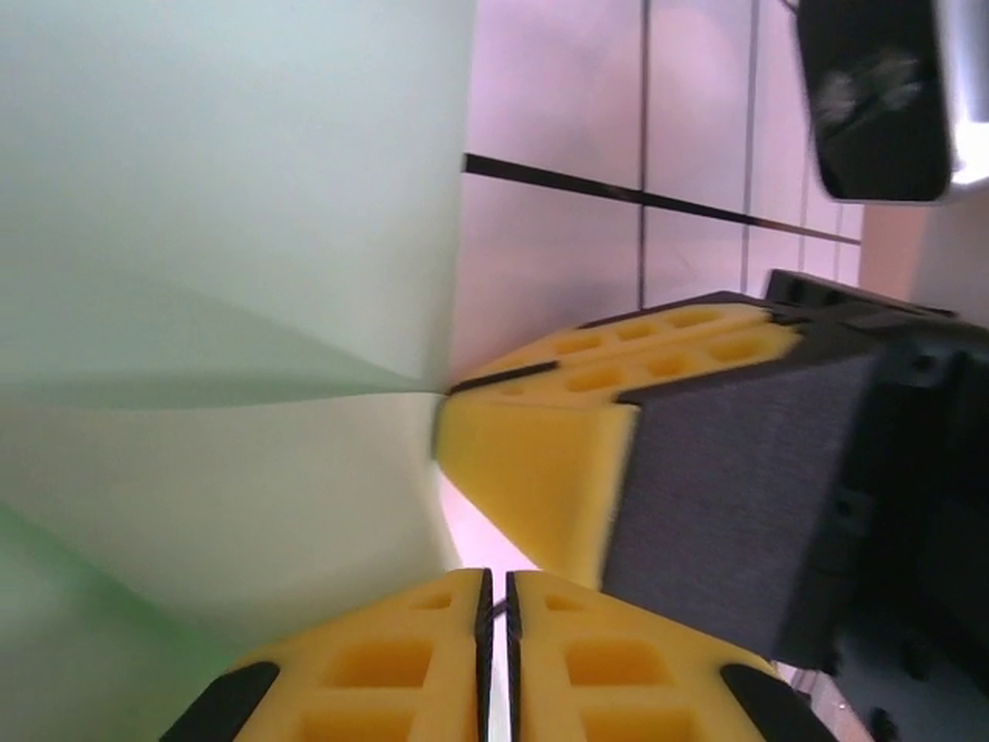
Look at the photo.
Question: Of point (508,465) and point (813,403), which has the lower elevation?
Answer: Point (508,465).

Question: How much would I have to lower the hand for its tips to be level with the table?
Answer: 0.030 metres.

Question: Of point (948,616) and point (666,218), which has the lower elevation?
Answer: Point (666,218).

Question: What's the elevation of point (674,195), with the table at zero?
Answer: 0.000 metres.

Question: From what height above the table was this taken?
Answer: 0.085 metres.

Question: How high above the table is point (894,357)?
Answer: 0.074 metres.

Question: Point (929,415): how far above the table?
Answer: 0.078 metres.

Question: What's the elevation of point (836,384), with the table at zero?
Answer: 0.068 metres.

